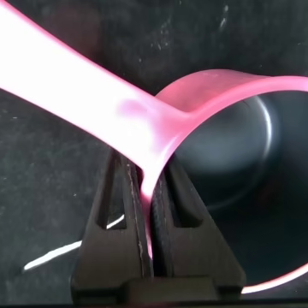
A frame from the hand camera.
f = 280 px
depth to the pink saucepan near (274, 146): 0.157 m
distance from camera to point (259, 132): 0.159 m
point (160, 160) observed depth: 0.072 m
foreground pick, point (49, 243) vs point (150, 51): point (150, 51)
